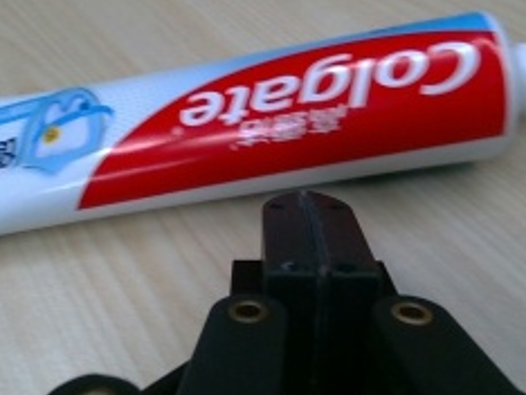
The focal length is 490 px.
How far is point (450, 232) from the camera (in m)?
0.130
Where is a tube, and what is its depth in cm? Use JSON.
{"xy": [228, 133], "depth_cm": 12.4}
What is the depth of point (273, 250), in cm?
8.2
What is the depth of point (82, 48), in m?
0.189
